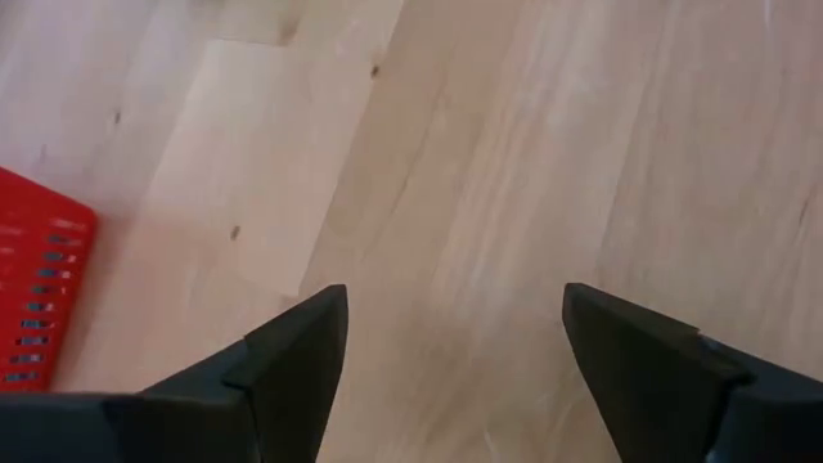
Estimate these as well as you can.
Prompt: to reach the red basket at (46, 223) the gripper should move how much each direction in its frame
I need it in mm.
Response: 163 millimetres left; 2 millimetres up; 65 millimetres forward

